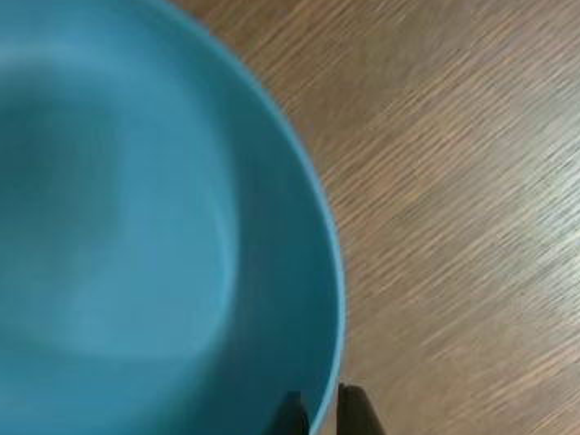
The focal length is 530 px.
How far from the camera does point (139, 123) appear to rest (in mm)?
186

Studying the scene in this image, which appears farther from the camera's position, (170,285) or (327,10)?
(170,285)

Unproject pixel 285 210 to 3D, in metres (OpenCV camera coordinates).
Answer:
(-0.001, -0.002, 0.174)

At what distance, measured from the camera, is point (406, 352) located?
0.680ft

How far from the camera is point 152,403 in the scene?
0.208 meters

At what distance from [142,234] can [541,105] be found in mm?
150

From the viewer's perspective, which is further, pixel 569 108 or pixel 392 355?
pixel 392 355

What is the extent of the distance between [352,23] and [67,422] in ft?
0.604

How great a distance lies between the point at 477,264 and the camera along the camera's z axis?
0.645 feet

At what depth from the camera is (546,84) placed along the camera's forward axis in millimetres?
179

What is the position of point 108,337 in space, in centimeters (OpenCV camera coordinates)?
(-7.0, 4.7, 20.8)

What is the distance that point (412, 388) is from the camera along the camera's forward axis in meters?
0.211

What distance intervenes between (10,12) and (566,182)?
19.5cm

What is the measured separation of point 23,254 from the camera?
203mm

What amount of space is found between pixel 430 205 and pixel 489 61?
0.175ft

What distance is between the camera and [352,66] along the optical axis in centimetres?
18.2

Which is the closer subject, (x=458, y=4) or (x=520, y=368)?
(x=458, y=4)

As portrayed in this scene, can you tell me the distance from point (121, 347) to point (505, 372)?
0.498ft

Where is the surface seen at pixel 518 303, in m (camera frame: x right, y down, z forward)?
(0.088, 0.033, 0.199)

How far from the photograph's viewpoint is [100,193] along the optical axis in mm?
195

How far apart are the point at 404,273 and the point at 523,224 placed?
47 mm
